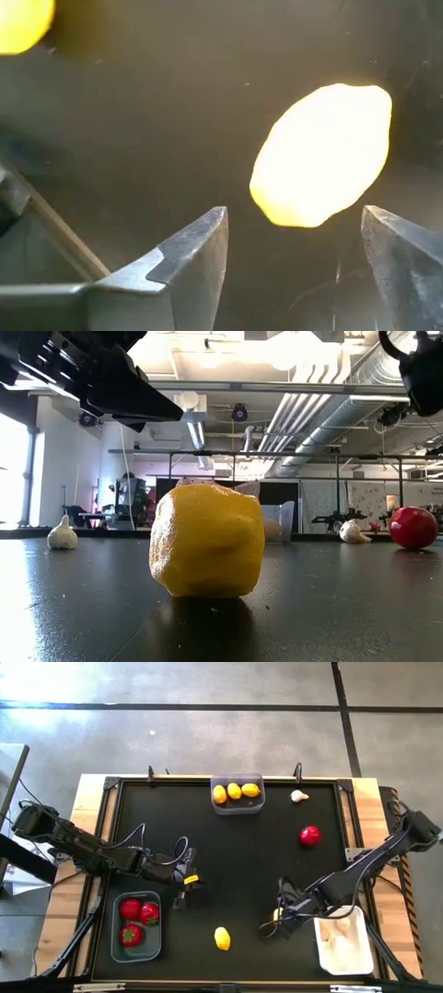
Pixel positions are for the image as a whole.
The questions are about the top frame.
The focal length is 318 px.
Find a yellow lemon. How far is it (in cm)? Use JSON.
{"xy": [321, 156], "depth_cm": 13.0}
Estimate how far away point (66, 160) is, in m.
0.231
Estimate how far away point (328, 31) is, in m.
0.148
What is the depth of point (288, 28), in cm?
15.4
